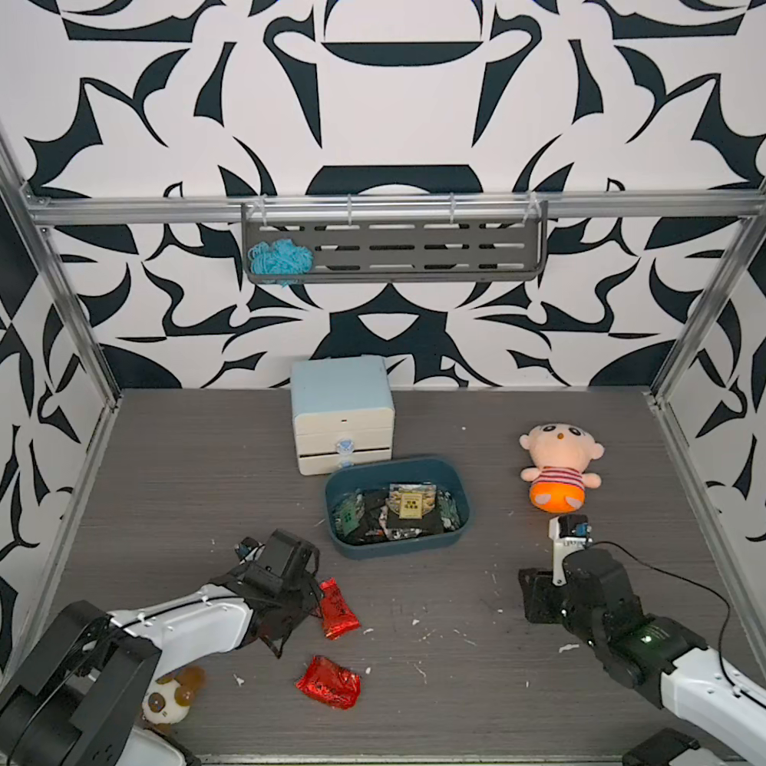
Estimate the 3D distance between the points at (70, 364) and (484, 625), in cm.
90.4
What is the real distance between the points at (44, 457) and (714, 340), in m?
1.25
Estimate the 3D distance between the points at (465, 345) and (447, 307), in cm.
10.1
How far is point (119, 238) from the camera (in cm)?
99.3
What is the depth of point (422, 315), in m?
1.14
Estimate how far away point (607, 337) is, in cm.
117.2
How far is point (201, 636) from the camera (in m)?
0.57
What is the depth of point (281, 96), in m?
0.83
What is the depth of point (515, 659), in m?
0.88
